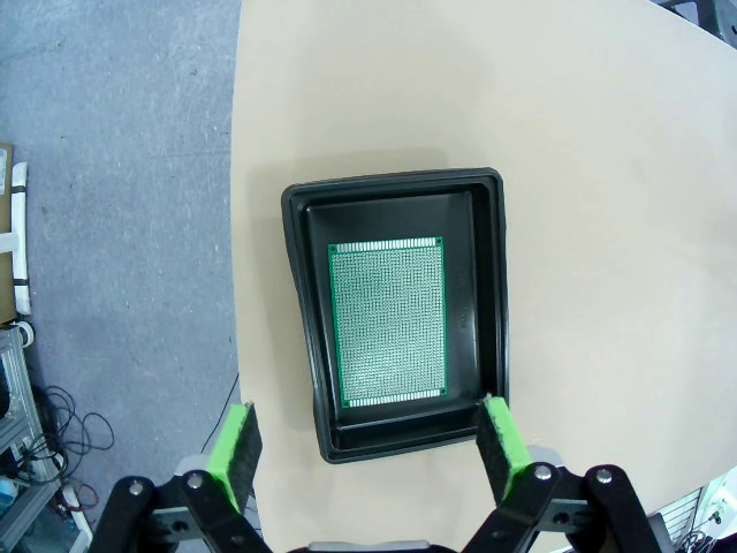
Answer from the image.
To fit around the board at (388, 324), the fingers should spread 7.8 cm.
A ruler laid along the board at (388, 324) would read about 11.7 cm.
